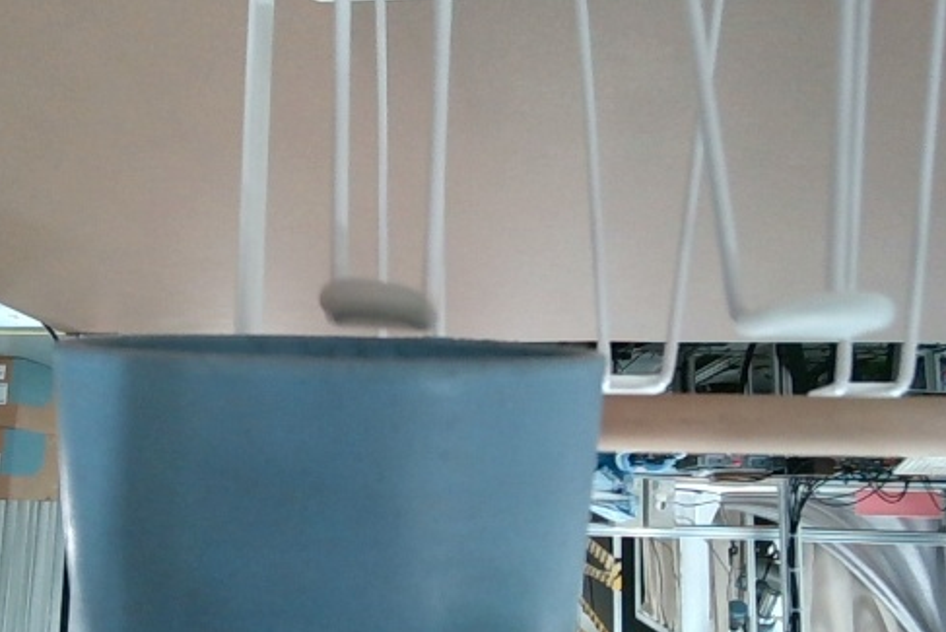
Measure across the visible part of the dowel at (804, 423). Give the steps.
Physical span ≈ 1.3 cm
Endpoints: (804, 397), (804, 456)
Span in the image = 456 − 397 = 59 px
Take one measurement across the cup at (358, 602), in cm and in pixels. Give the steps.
Physical span ≈ 6.5 cm
Endpoints: (76, 602), (575, 602)
Span in the image = 575 − 76 = 499 px
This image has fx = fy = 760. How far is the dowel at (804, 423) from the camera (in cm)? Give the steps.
Distance = focal length × physical span / span in the image = 760 × 1.3 / 59 = 16.7 cm
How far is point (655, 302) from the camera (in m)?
0.682
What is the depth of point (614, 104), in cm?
35.5
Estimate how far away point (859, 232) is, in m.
0.503
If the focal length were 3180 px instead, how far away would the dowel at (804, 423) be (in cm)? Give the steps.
Distance = focal length × physical span / span in the image = 3180 × 1.3 / 59 = 70.1 cm
